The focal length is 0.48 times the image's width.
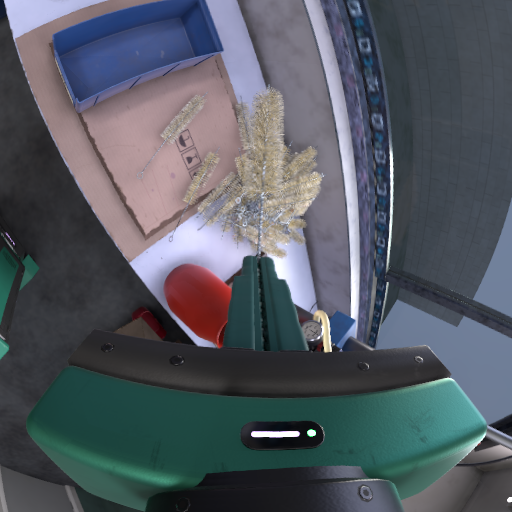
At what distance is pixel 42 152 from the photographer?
77.2 cm

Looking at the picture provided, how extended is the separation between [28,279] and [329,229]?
132.2cm

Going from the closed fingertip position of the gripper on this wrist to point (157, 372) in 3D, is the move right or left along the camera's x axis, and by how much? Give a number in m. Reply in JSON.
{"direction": "left", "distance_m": 0.029}

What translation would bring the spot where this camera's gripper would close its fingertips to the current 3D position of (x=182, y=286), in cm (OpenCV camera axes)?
(-17.7, 6.2, 36.5)

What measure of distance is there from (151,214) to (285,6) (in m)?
0.64

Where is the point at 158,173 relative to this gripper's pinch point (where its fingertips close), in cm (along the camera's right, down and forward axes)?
(-22.3, -19.9, 30.7)

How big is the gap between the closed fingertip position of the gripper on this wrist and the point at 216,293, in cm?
34.9

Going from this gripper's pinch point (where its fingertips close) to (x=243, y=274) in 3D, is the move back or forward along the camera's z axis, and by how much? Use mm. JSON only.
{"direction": "back", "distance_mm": 43}

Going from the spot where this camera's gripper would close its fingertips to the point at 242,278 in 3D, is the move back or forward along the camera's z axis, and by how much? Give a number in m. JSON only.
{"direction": "back", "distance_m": 0.051}

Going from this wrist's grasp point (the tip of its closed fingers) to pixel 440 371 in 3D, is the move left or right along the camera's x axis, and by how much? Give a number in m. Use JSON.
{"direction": "right", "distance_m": 0.064}

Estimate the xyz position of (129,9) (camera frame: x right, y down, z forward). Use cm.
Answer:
(-22.5, -43.7, 24.0)

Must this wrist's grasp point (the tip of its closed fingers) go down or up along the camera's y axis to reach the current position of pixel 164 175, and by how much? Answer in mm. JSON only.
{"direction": "up", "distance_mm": 197}

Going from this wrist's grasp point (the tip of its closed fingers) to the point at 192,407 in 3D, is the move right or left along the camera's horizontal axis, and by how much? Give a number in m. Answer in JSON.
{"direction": "left", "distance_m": 0.016}

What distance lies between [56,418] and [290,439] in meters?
0.06

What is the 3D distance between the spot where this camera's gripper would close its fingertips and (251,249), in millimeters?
580

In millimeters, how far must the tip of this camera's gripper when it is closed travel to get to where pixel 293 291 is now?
898

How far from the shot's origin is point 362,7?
1.104 ft

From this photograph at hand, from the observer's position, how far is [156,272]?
0.61 m

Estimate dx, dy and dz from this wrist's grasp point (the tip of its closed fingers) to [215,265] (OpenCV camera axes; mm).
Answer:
(-123, 17, 533)

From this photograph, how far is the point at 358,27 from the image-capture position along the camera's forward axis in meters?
0.39
